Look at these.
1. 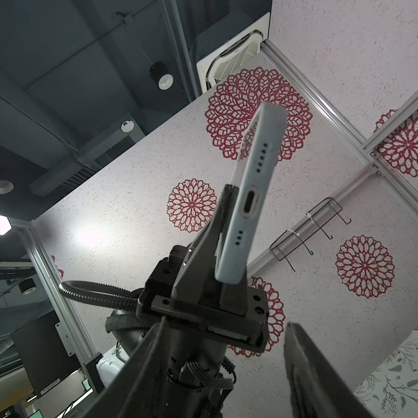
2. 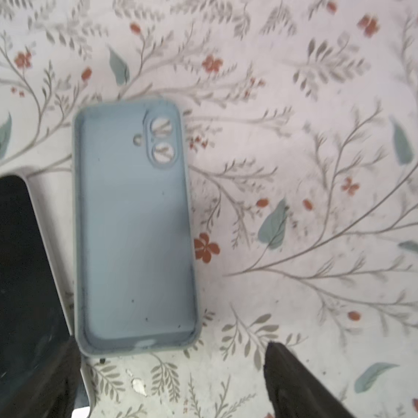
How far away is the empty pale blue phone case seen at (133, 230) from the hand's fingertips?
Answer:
85mm
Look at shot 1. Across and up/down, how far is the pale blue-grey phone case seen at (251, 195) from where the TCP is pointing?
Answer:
right by 10mm, up by 50mm
